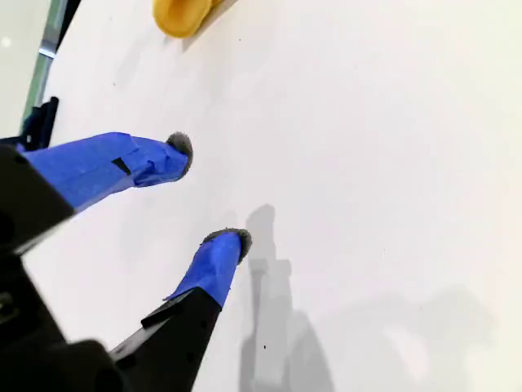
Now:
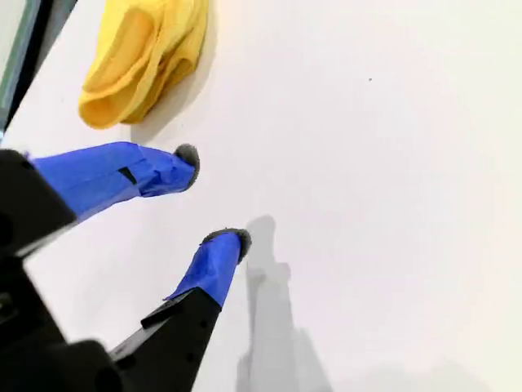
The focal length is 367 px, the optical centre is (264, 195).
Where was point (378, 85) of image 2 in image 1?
out of view
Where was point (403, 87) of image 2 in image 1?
out of view
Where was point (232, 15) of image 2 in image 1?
out of view
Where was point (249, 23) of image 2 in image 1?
out of view
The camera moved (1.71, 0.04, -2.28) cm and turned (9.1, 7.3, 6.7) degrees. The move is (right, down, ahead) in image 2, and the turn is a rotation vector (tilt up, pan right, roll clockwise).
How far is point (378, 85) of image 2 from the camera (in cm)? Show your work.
In image 1: out of view, so can't triangulate
Depth: about 14.7 cm
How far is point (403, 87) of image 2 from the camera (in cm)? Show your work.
In image 1: out of view, so can't triangulate
Depth: about 13.9 cm
